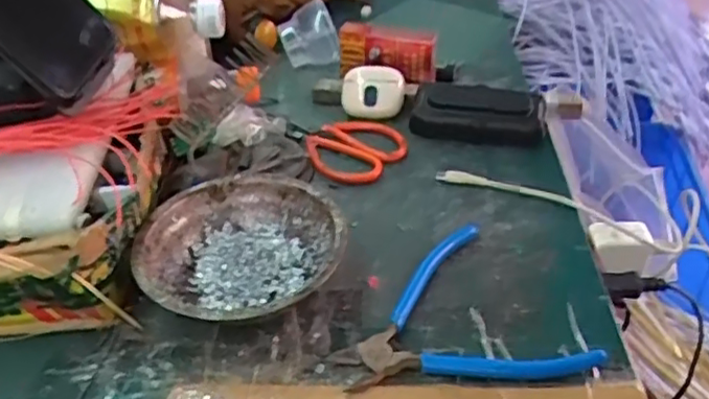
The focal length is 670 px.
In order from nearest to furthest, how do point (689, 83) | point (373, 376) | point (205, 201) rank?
point (373, 376)
point (205, 201)
point (689, 83)

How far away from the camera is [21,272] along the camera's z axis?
0.372 m

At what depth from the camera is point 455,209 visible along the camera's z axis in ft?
1.599

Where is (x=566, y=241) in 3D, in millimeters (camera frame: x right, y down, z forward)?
(147, 29, 466)

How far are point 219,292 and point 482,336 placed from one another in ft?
0.546

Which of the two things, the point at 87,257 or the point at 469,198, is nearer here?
the point at 87,257

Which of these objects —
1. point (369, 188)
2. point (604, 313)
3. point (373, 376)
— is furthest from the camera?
point (369, 188)

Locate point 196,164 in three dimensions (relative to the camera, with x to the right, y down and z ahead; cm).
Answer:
(-11.8, -2.6, 50.1)

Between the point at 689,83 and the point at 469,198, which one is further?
the point at 689,83

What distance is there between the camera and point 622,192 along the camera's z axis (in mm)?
641

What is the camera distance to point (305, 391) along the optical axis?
0.373 metres

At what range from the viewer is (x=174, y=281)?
427 millimetres

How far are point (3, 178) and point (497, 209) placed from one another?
1.093 feet

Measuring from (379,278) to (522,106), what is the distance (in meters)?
0.208

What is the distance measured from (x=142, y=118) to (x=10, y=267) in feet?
0.449

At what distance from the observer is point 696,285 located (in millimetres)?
1142

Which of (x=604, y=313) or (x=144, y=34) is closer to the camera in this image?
(x=604, y=313)

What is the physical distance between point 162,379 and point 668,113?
143.5cm

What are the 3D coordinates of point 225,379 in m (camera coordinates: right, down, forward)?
(-0.073, 0.102, 0.380)

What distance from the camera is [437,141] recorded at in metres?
0.571

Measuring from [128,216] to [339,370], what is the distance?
0.158 meters

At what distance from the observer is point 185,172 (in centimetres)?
50.3

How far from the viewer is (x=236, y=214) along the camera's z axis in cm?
46.9
